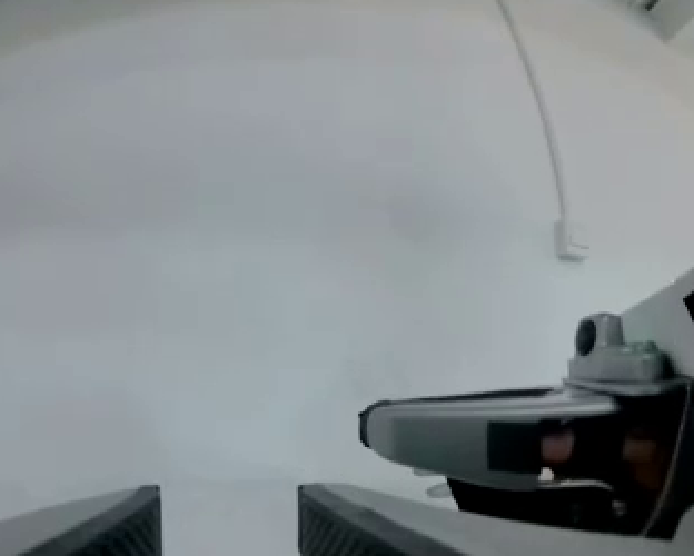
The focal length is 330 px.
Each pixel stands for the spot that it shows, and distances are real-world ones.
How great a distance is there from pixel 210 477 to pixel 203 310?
39.2cm

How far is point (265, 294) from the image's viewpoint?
28.85 inches

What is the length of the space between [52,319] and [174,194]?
1.538ft

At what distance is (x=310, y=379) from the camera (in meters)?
0.708

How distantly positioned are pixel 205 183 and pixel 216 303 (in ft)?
1.001

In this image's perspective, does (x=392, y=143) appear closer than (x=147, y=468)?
No

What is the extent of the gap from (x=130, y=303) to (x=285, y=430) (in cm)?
47.8

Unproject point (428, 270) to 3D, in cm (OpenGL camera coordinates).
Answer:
(18.5, 1.9, -80.2)

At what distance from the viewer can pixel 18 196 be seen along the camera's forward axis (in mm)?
679

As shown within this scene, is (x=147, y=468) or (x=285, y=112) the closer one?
(x=147, y=468)

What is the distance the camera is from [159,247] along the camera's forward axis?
2.351 ft

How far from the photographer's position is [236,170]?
0.785 meters

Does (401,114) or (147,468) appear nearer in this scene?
(147,468)

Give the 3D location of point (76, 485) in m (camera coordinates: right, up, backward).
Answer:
(-0.649, -0.528, -0.550)

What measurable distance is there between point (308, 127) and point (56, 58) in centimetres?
95.6

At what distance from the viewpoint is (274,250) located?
29.79 inches

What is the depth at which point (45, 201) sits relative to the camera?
2.268 feet

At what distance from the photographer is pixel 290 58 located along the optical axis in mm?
877

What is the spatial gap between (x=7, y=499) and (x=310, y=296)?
105.0cm

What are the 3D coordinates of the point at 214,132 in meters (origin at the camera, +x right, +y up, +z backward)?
(-0.317, 0.389, -0.799)

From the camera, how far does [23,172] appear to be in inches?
27.39
